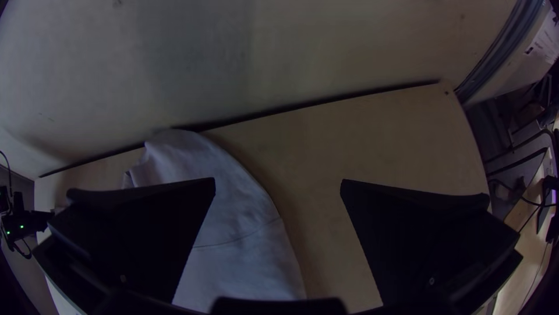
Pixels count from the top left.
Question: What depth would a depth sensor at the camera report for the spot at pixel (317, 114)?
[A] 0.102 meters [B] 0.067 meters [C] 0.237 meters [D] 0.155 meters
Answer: C

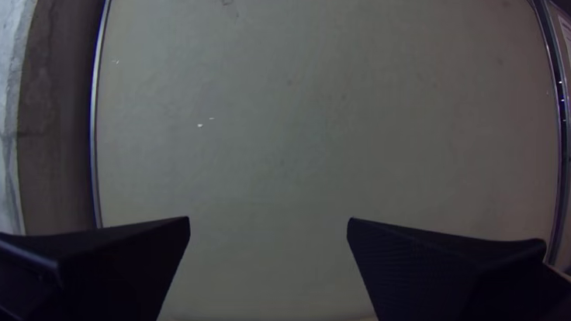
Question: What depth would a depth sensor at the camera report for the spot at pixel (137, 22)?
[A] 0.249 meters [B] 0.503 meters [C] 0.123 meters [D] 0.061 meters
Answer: B

